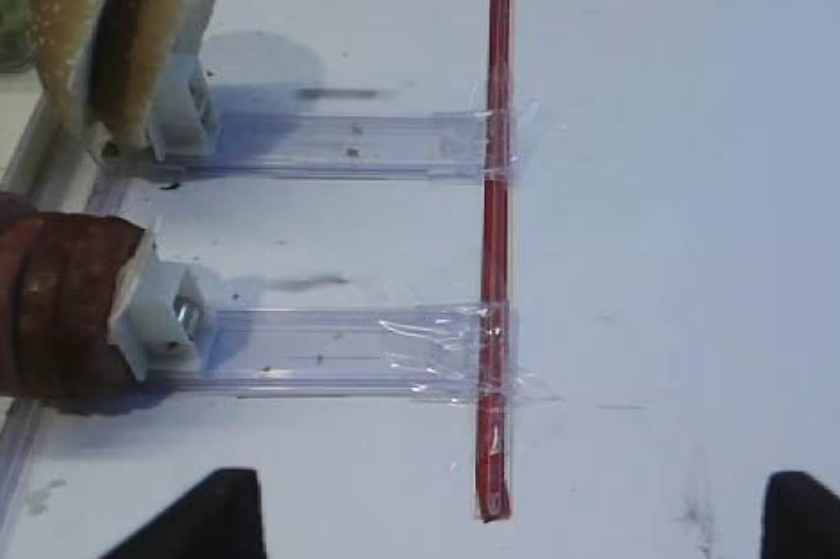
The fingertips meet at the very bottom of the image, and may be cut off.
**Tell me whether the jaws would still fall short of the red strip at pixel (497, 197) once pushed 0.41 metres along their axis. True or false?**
false

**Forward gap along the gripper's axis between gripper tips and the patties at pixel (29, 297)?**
0.157 metres

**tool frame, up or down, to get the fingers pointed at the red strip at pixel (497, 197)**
down

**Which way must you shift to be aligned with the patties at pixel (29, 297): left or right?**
left

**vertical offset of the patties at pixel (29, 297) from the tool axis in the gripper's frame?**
down by 0.027 metres

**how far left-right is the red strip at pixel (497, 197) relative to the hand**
left by 0.005 metres

